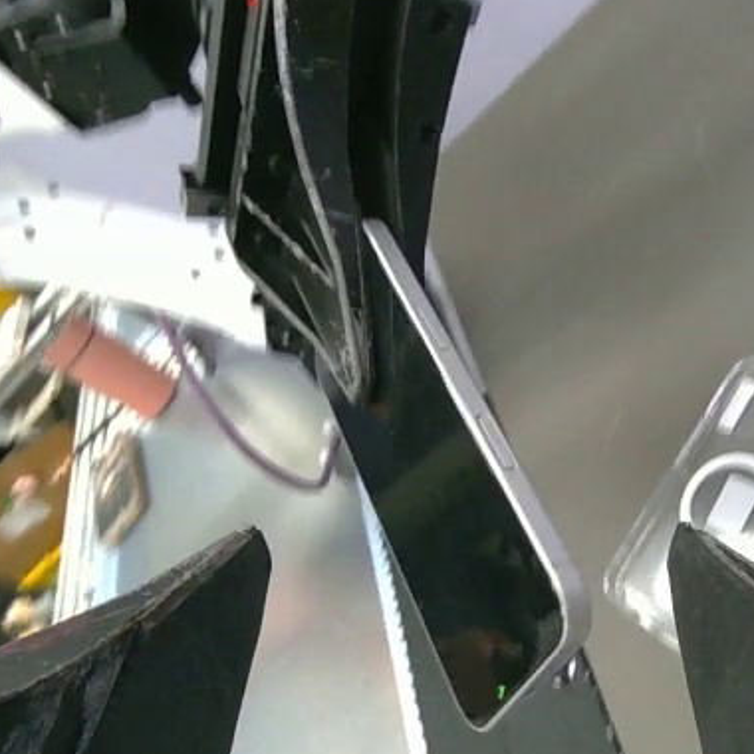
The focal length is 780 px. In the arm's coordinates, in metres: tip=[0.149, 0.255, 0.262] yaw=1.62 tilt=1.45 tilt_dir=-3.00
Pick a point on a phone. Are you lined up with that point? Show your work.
Phone: pixel (481, 558)
Spot straight below the gripper: (554, 590)
Offset right in the image: about -0.023 m
Offset up in the image: about 0.014 m
Image right, in the arm's axes = (cos(yaw), sin(yaw)) = (cos(1.62), sin(1.62)) = (-0.049, 0.999)
Image up, in the arm's axes = (-sin(yaw), cos(yaw)) = (-0.999, -0.049)
Move = offset right * image right + offset up * image up = -0.023 * (-0.049, 0.999) + 0.014 * (-0.999, -0.049) = (-0.013, -0.024) m
New position = tip + move = (0.149, 0.255) + (-0.013, -0.024) = (0.136, 0.231) m
Length of the move = sqrt((-0.013)^2 + (-0.024)^2) = 0.027 m
Lined up (within 0.02 m)? 0.027 >= 0.02, so no
